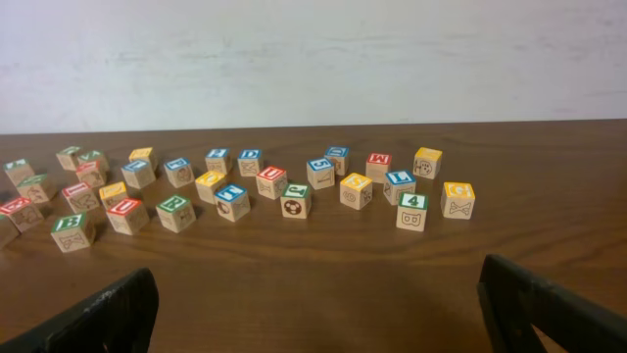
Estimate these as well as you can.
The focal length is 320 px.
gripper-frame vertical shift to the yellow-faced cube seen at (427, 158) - Down: 87 millimeters.
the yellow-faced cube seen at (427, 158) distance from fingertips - 376 millimeters.
